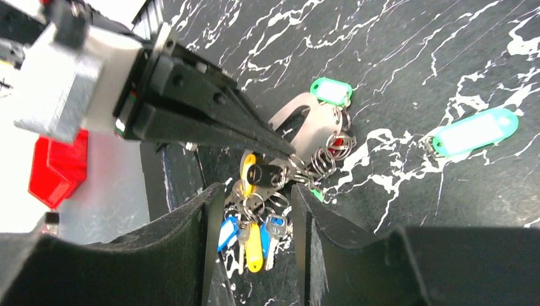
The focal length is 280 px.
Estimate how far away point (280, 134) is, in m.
0.297
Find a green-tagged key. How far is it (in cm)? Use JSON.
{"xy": [488, 127], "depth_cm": 18.2}
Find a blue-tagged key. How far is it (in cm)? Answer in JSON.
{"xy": [229, 225], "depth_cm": 30.2}
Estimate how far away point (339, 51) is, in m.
0.277
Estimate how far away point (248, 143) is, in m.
0.215
